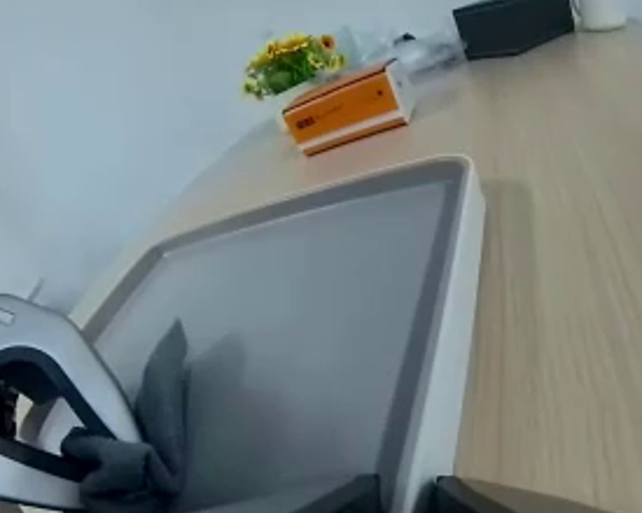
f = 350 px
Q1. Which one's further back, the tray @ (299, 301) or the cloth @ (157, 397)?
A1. The tray, I'd say.

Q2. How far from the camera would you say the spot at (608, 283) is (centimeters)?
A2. Looks like 12.6 cm.

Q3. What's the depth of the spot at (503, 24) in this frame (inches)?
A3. I'd estimate 19.7 in.

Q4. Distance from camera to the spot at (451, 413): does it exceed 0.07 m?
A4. Yes.

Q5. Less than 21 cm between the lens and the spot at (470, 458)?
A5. Yes.

